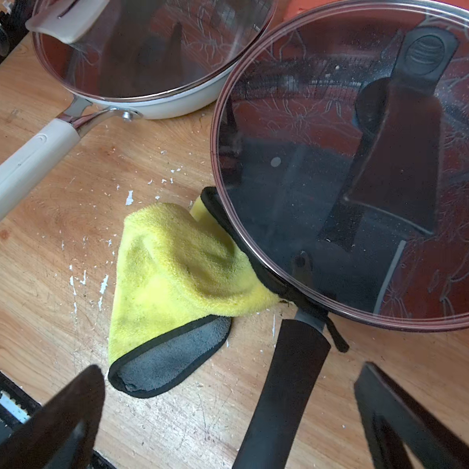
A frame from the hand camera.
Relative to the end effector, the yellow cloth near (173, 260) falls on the left.
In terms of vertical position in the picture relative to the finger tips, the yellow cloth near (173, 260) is further up.
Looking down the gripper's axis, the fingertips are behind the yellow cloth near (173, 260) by 5in.
